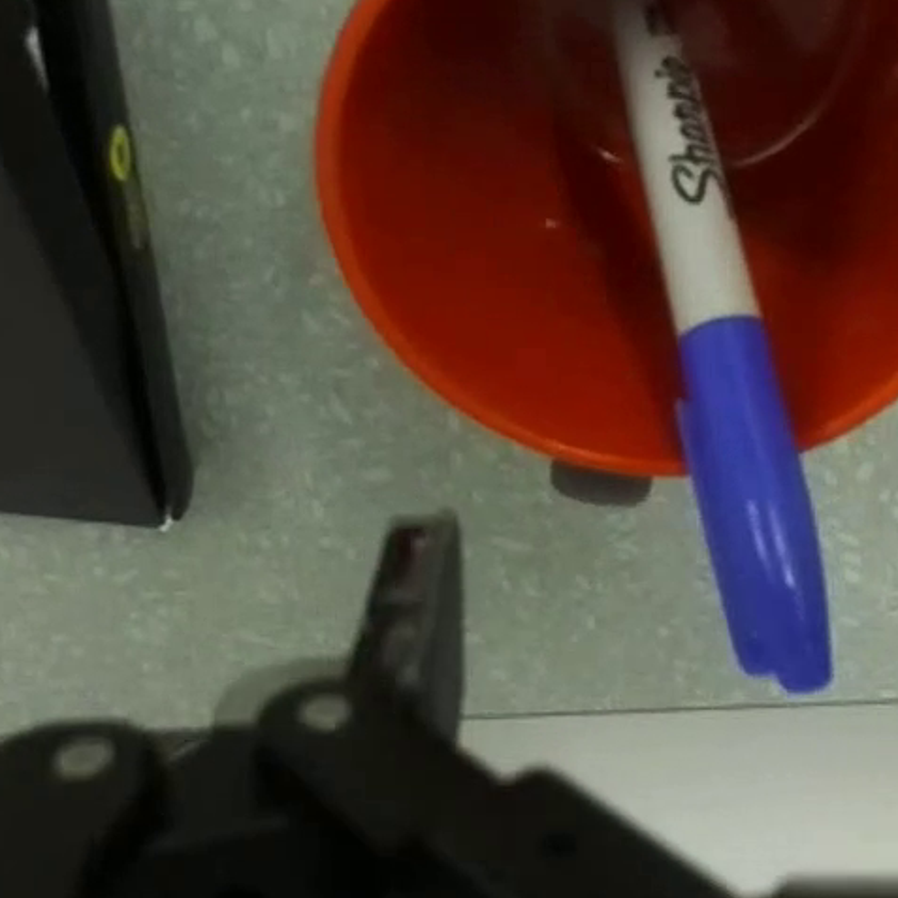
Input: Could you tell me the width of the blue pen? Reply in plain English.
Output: 1.3 centimeters wide.
